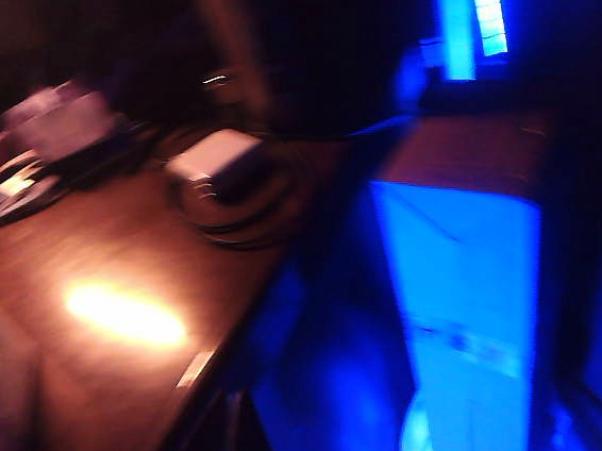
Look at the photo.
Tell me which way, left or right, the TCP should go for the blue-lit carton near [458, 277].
right

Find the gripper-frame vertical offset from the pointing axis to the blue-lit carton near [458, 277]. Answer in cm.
18.2 down

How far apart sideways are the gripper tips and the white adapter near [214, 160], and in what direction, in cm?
6.9 left

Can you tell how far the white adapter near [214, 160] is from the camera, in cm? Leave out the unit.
52.0

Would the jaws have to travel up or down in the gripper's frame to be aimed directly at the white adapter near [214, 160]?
down

